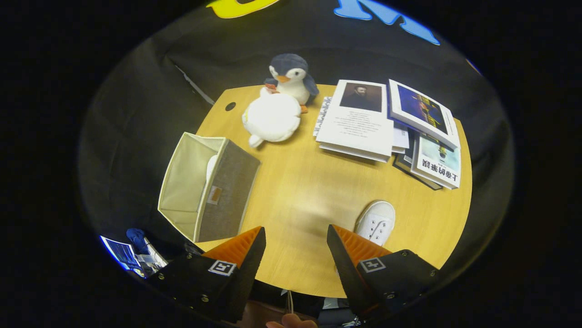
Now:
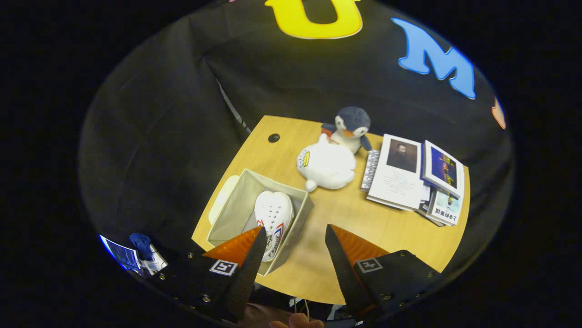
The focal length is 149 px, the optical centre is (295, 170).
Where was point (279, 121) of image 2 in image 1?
[237, 91]
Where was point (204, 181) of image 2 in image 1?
hidden
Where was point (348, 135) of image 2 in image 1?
[284, 80]
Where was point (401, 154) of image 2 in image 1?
[360, 94]
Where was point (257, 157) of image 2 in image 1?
[215, 126]
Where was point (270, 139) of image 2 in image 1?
[227, 108]
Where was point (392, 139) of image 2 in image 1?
[348, 83]
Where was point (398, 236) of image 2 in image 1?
[376, 201]
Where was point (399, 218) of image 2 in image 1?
[373, 176]
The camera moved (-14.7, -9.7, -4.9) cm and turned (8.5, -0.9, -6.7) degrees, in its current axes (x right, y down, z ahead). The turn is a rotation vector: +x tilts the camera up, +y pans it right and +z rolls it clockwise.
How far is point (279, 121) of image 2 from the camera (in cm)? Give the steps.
In image 1: (237, 91)
Lens distortion: too large to triangulate
Depth by eye ≈ 73.8 cm
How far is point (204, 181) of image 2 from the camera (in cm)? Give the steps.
In image 1: hidden, so can't triangulate
Depth by eye ≈ 88.0 cm
